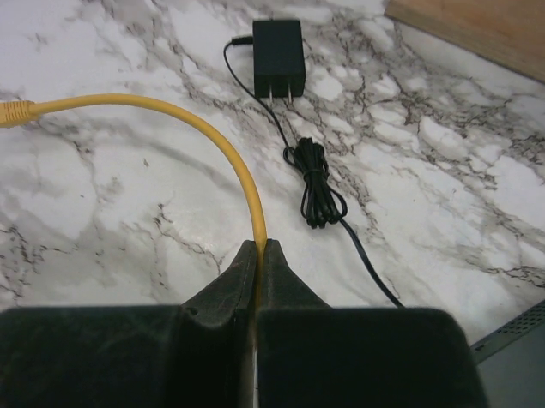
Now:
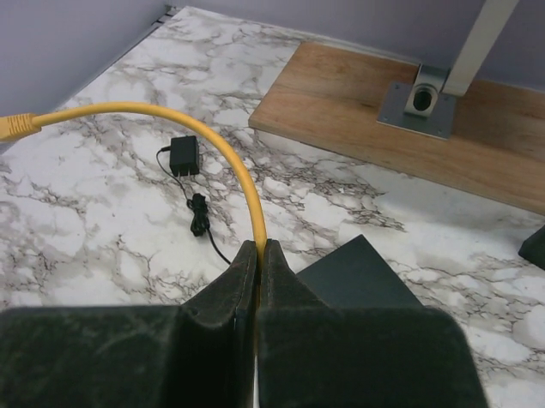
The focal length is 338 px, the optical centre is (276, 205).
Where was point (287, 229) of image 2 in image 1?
[470, 224]
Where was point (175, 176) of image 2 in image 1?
[261, 96]
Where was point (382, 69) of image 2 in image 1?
out of view
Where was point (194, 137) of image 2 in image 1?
[297, 23]
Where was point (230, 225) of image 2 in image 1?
[366, 206]
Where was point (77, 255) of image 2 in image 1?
[83, 237]
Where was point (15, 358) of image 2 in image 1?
on the gripper
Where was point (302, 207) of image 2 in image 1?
[493, 184]
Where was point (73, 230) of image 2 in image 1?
[72, 185]
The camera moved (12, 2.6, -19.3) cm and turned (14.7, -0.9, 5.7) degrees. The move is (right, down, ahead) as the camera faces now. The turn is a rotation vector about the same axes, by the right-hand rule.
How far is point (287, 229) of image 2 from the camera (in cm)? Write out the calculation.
Same point in image 1: (470, 224)
Lens distortion: small
With the camera's turn undone = (470, 224) rotated by (-14.7, 0.9, -5.7) degrees = (491, 294)
Shift in x = 491 − 287 = 204 px
Pixels from centre = 491 − 276 = 215 px
Depth = (focal length × move right − pixels from centre × move ahead) ÷ shift = (338 × 12 − 215 × (-19.3)) ÷ 204 = (4056 − (-4149.5)) ÷ 204 = 8205.5 ÷ 204 = 40.2 cm
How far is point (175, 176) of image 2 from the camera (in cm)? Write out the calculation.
Same point in image 1: (261, 96)
Lens distortion: small
With the camera's turn undone = (261, 96) rotated by (-14.7, 0.9, -5.7) degrees = (261, 188)
Shift in x = 261 − 175 = 86 px
Pixels from centre = 261 − 276 = -15 px
Depth = (focal length × move right − pixels from centre × move ahead) ÷ shift = (338 × 12 − (-15) × (-19.3)) ÷ 86 = (4056 − 289.5) ÷ 86 = 3766.5 ÷ 86 = 43.8 cm
